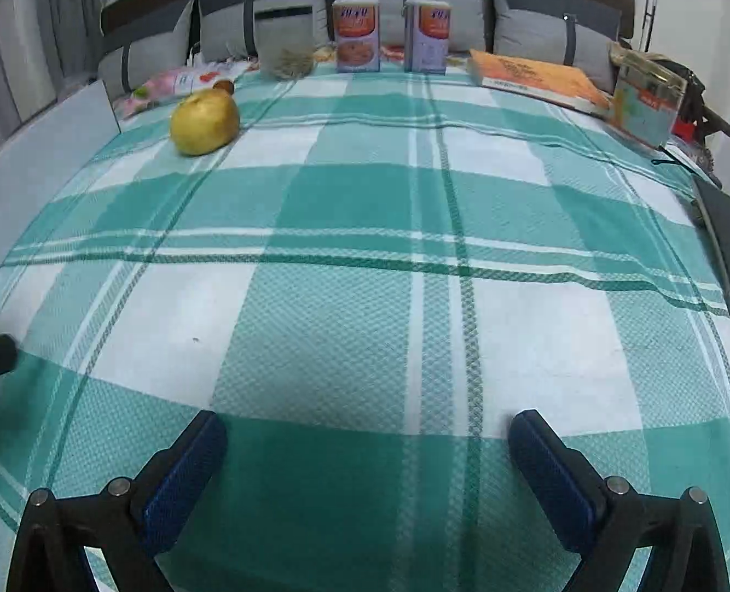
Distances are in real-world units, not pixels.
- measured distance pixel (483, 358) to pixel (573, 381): 4.1 centimeters
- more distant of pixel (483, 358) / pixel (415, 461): pixel (483, 358)
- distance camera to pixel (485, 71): 36.2 centimeters
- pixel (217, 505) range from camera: 9.0 centimeters
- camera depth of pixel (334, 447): 10.4 centimeters
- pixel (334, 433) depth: 10.7 centimeters
